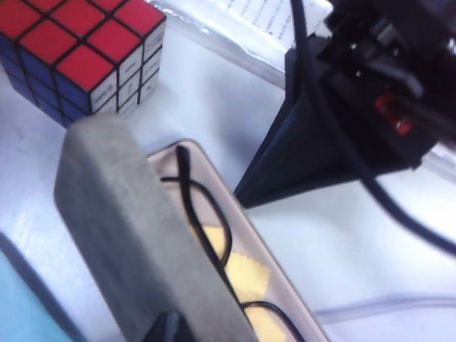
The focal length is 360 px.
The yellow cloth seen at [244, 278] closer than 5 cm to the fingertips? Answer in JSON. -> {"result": false}
